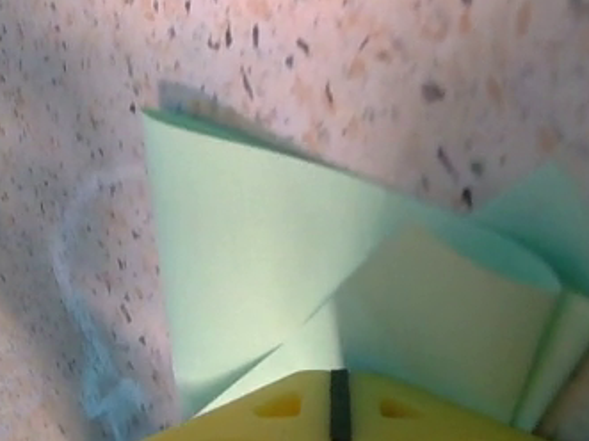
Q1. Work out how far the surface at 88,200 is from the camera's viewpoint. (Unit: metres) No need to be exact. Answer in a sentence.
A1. I'd say 0.16 m.

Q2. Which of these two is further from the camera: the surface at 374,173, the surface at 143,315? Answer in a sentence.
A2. The more distant is the surface at 143,315.

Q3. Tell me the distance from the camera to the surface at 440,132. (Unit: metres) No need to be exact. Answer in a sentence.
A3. The depth is 0.07 m.

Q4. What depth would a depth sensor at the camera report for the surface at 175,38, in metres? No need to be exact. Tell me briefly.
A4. About 0.11 m.

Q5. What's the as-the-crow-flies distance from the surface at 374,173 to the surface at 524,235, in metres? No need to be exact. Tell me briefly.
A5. Approximately 0.02 m.

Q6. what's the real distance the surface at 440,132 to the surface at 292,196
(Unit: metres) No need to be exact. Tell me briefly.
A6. About 0.03 m.

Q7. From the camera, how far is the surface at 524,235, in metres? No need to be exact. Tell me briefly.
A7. Around 0.07 m.

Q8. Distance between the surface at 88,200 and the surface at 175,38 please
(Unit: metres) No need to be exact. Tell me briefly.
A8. Straight line: 0.06 m.

